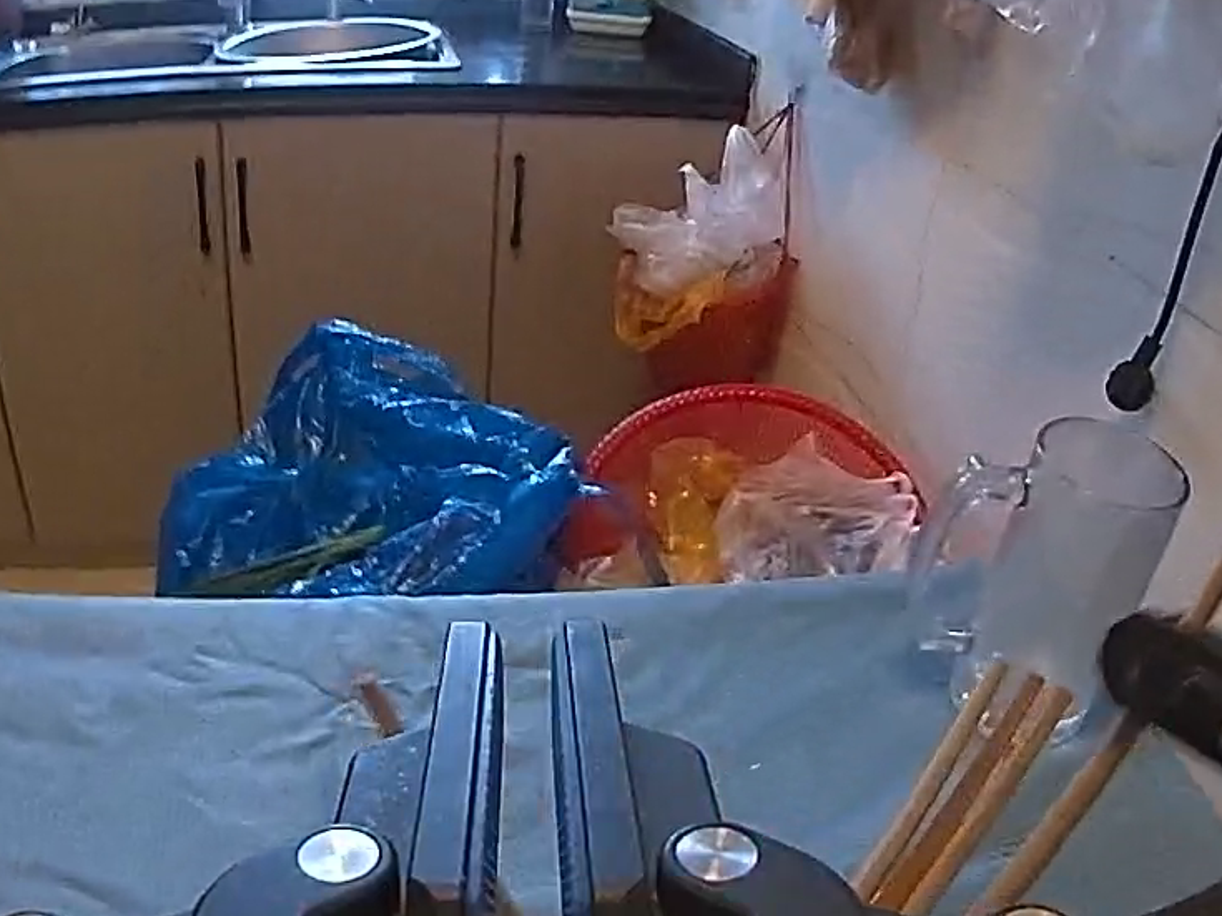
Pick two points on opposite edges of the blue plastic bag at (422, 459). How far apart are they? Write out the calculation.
Physical size ≈ 29.8 cm
Opposite edges: (205, 457), (581, 462)
Apparent size = sqrt((581 - 205)^2 + (462 - 457)^2) = 376 px
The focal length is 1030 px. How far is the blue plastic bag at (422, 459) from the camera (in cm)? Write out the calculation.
Distance = focal length * physical size / apparent size = 1030 * 29.8 / 376 = 81.6 cm
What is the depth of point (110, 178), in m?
1.277
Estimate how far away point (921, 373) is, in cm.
96.1
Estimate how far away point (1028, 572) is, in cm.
43.7
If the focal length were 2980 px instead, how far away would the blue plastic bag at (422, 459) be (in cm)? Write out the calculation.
Distance = focal length * physical size / apparent size = 2980 * 29.8 / 376 = 236.2 cm
